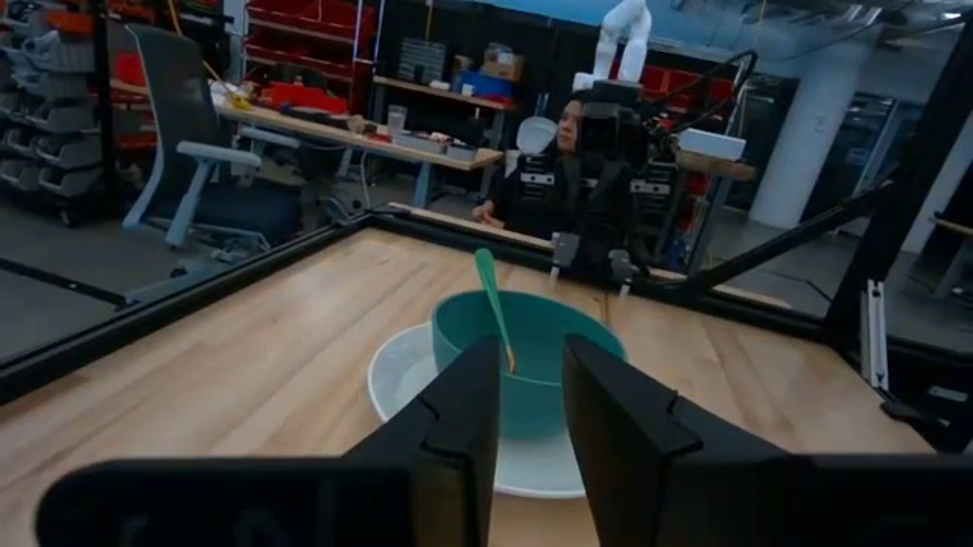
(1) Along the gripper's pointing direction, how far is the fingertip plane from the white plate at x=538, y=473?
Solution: 17.8 centimetres.
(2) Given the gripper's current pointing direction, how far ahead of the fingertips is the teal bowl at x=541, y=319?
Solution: 30.3 centimetres.
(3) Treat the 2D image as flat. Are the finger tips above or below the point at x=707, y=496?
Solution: Above.
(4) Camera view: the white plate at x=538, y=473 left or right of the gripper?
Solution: Right.
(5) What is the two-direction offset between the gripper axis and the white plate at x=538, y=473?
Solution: Right 2.3 centimetres / down 18.8 centimetres.
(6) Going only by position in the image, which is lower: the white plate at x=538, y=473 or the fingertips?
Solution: The white plate at x=538, y=473.
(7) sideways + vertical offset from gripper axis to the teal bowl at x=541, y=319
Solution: Right 3.5 centimetres / down 12.9 centimetres.
